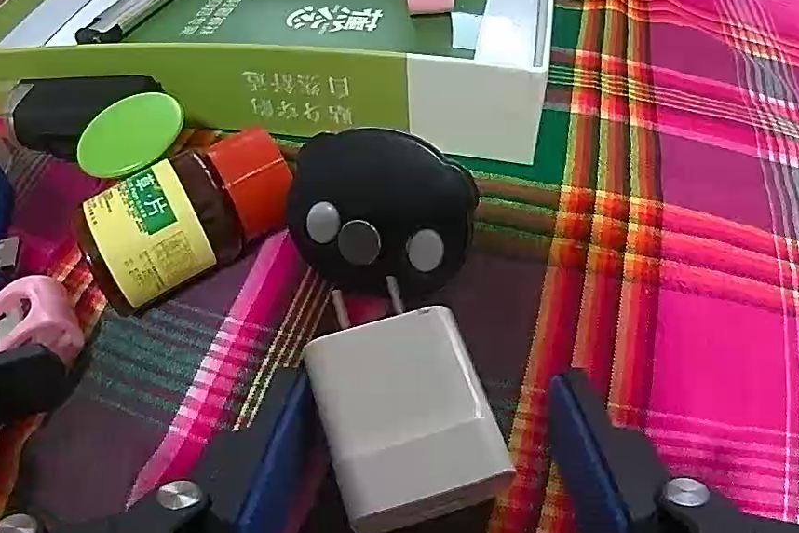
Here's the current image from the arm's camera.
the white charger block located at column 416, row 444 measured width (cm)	3.1
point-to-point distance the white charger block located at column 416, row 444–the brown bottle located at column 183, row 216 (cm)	7.4
